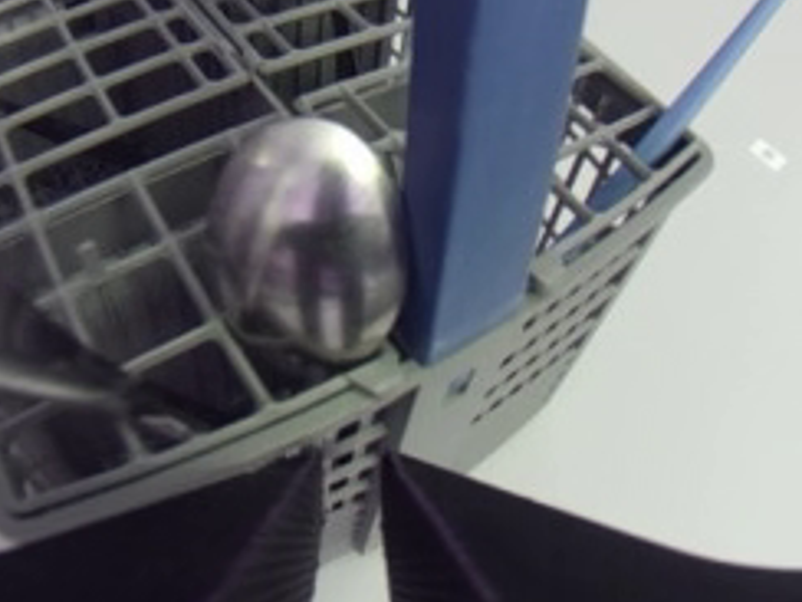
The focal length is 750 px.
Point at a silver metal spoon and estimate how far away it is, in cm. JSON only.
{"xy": [310, 241], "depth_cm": 9.7}
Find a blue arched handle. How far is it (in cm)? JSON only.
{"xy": [511, 14], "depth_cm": 7.5}
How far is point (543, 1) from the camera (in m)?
0.08
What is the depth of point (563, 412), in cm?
23.9
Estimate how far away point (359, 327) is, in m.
0.10
